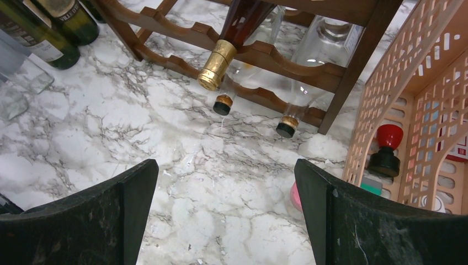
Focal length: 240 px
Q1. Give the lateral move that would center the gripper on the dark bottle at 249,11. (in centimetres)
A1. right: 2.4

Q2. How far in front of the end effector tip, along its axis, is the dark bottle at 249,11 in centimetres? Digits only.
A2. 25.0

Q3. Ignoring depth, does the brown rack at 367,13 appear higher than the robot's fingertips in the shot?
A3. yes

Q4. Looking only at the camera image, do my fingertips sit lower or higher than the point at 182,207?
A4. higher

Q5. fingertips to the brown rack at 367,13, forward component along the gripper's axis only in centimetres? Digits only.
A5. 11.9

